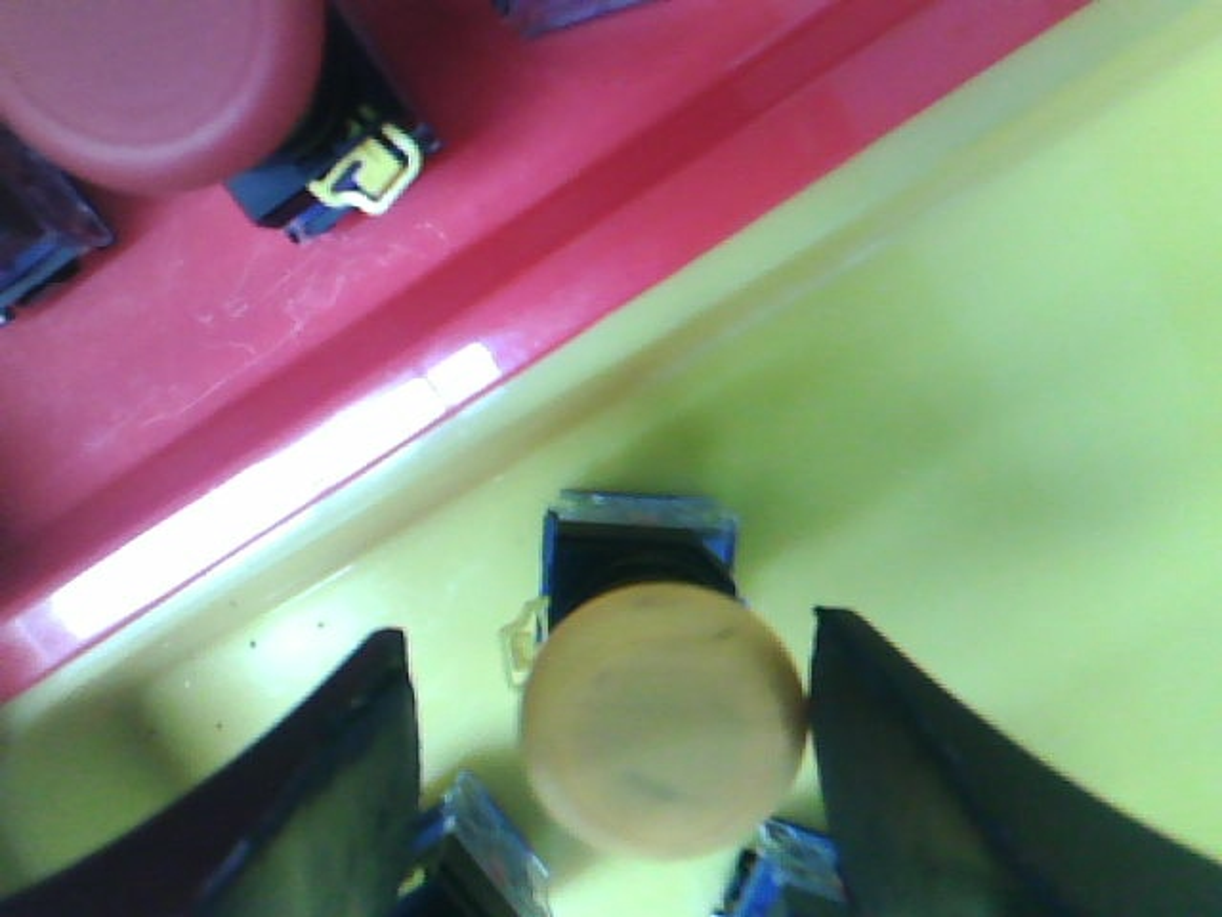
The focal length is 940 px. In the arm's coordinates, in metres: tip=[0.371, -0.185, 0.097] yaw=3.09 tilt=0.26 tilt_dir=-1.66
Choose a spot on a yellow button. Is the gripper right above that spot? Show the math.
Yellow button: pixel (663, 719)
Where the gripper would land: (628, 678)
Error right in the picture ≈ 0.004 m
Error up in the picture ≈ -0.006 m
Picture right, in the arm's axes = (cos(yaw), sin(yaw)) = (cos(3.09), sin(3.09)) = (-0.999, 0.052)
Picture up, in the arm's axes = (-sin(yaw), cos(yaw)) = (-0.052, -0.999)
Move = error right · picture right + error up · picture up = 0.004 · (-0.999, 0.052) + (-0.006) · (-0.052, -0.999) = (-0.004, 0.006) m
New position = tip + move = (0.371, -0.185) + (-0.004, 0.006) = (0.367, -0.179) m
Distance to move = √((-0.004)² + 0.006²) = 0.007 m
Lined up (within 0.02 m)? 0.007 < 0.02, so yes
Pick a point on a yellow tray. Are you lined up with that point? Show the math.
Yellow tray: pixel (993, 381)
Where the gripper would land: (628, 678)
Error right in the picture ≈ 0.077 m
Error up in the picture ≈ 0.033 m
Picture right, in the arm's axes = (cos(yaw), sin(yaw)) = (cos(3.09), sin(3.09)) = (-0.999, 0.052)
Picture up, in the arm's axes = (-sin(yaw), cos(yaw)) = (-0.052, -0.999)
Move = error right · picture right + error up · picture up = 0.077 · (-0.999, 0.052) + 0.033 · (-0.052, -0.999) = (-0.079, -0.029) m
New position = tip + move = (0.371, -0.185) + (-0.079, -0.029) = (0.292, -0.214) m
Distance to move = √((-0.079)² + (-0.029)²) = 0.084 m
Lined up (within 0.02 m)? 0.084 ≥ 0.02, so no
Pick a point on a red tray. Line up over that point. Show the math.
Red tray: pixel (382, 342)
Where the gripper would land: (628, 678)
Error right in the picture ≈ -0.042 m
Error up in the picture ≈ 0.045 m
Picture right, in the arm's axes = (cos(yaw), sin(yaw)) = (cos(3.09), sin(3.09)) = (-0.999, 0.052)
Picture up, in the arm's axes = (-sin(yaw), cos(yaw)) = (-0.052, -0.999)
Move = error right · picture right + error up · picture up = -0.042 · (-0.999, 0.052) + 0.045 · (-0.052, -0.999) = (0.040, -0.047) m
New position = tip + move = (0.371, -0.185) + (0.040, -0.047) = (0.411, -0.232) m
Distance to move = √(0.040² + (-0.047)²) = 0.062 m
Lined up already (within 0.02 m)? 0.062 ≥ 0.02, so no
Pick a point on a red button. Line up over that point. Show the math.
Red button: pixel (155, 77)
Where the gripper would land: (628, 678)
Error right in the picture ≈ -0.050 m
Error up in the picture ≈ 0.074 m
Picture right, in the arm's axes = (cos(yaw), sin(yaw)) = (cos(3.09), sin(3.09)) = (-0.999, 0.052)
Picture up, in the arm's axes = (-sin(yaw), cos(yaw)) = (-0.052, -0.999)
Move = error right · picture right + error up · picture up = -0.050 · (-0.999, 0.052) + 0.074 · (-0.052, -0.999) = (0.046, -0.077) m
New position = tip + move = (0.371, -0.185) + (0.046, -0.077) = (0.417, -0.262) m
Distance to move = √(0.046² + (-0.077)²) = 0.090 m
Lined up already (within 0.02 m)? 0.090 ≥ 0.02, so no
